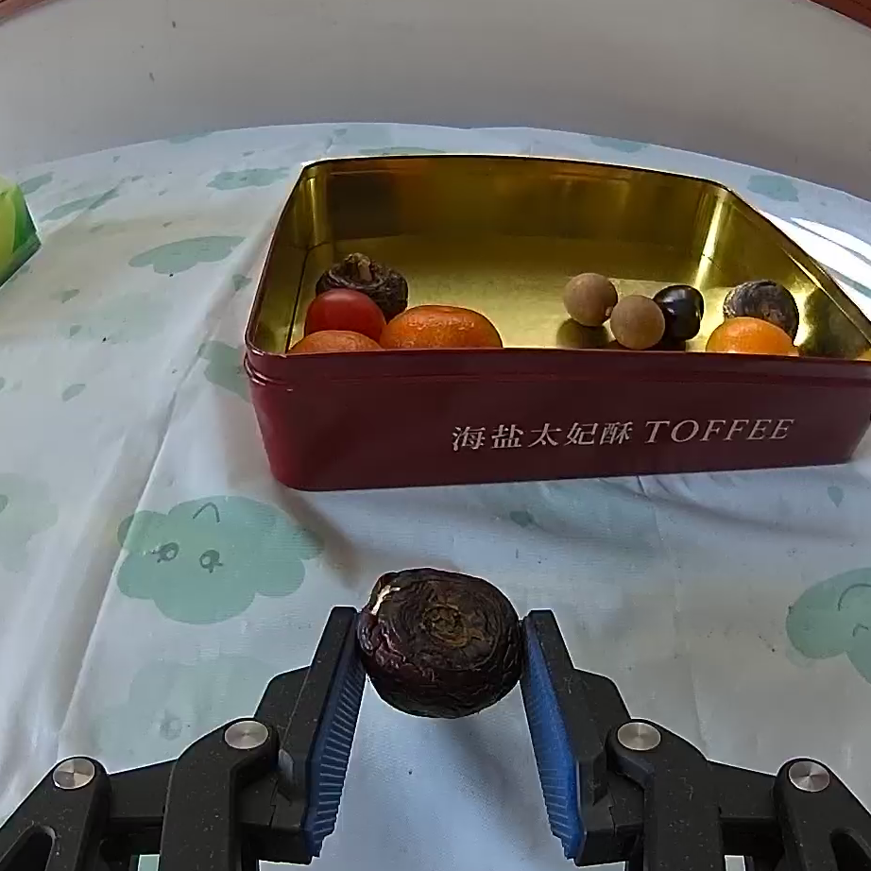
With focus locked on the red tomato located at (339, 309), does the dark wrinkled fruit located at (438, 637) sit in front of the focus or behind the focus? in front of the focus
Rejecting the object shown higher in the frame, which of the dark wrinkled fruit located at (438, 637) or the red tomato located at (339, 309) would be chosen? the dark wrinkled fruit
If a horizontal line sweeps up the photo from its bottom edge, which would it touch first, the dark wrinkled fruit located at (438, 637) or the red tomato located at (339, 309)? the dark wrinkled fruit
